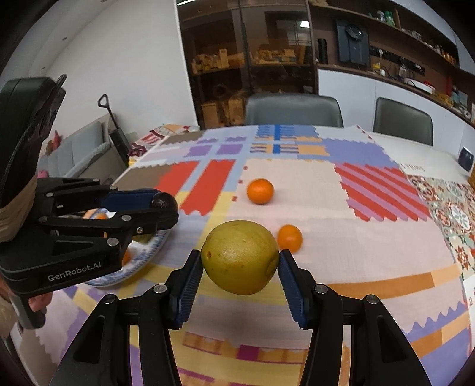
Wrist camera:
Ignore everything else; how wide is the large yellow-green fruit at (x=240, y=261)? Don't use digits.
four centimetres
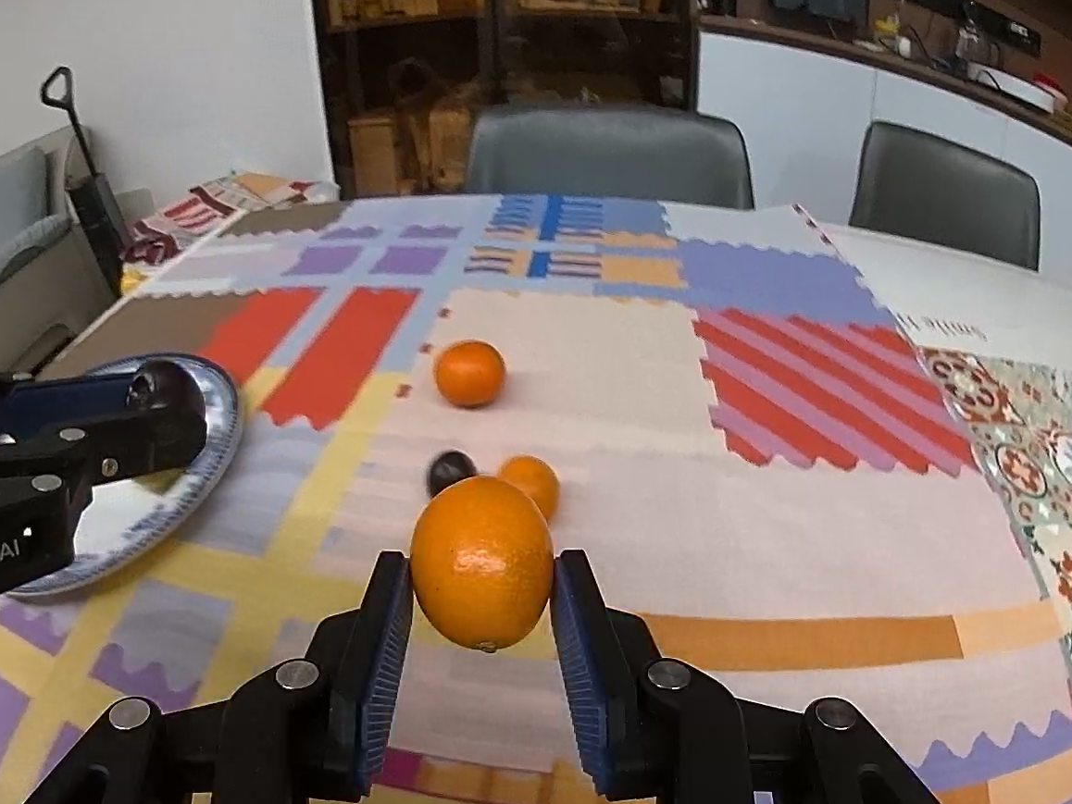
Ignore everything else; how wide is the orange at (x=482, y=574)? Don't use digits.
three centimetres
